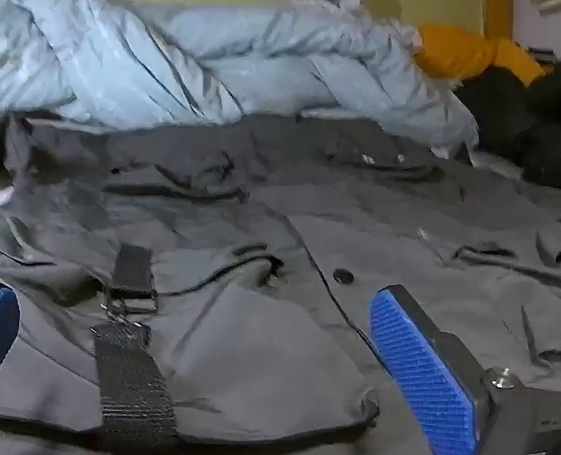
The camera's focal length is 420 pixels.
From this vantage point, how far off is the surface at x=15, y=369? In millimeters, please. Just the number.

128

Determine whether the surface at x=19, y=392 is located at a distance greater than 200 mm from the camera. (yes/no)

no

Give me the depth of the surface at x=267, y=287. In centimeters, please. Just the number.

22.1

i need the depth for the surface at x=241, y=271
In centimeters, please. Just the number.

22.2

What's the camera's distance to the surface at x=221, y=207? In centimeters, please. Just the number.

31.3

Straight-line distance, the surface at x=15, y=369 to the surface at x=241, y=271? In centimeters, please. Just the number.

12.5

